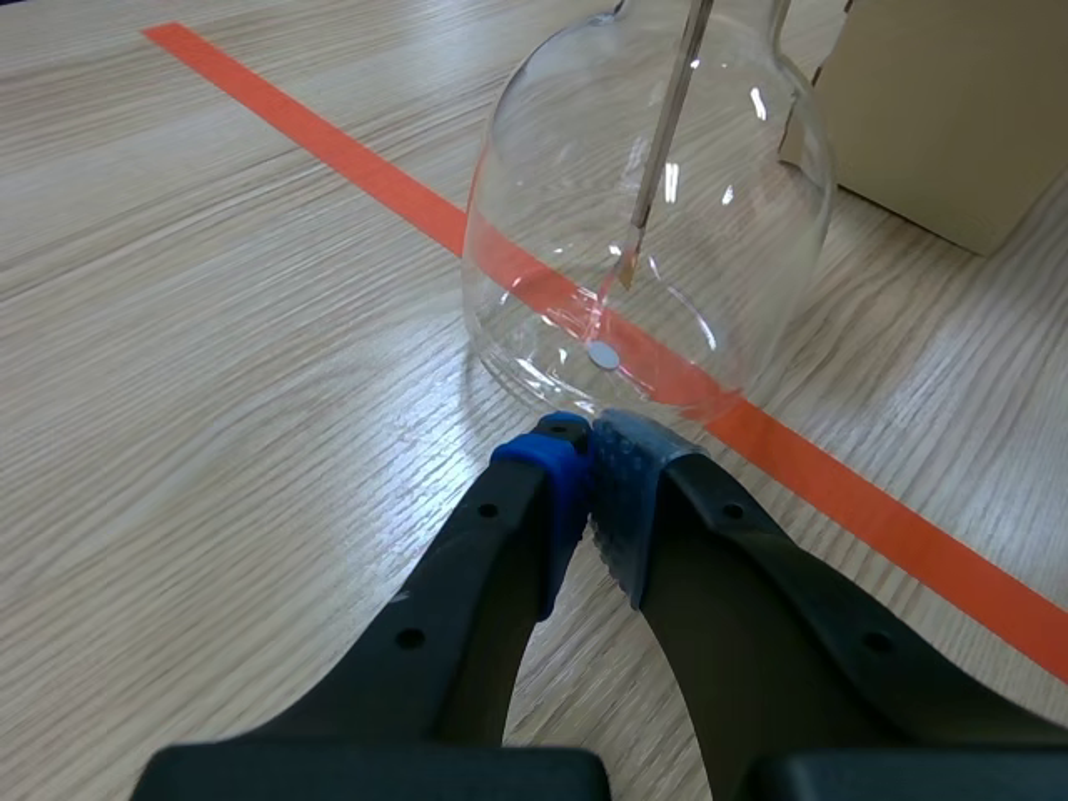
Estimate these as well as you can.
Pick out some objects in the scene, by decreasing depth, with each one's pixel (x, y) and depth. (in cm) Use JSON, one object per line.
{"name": "brown cardboard box", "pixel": [948, 115], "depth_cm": 25.0}
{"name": "orange tape strip", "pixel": [1010, 609], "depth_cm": 17.1}
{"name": "clear glass flask", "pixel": [738, 216], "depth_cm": 14.9}

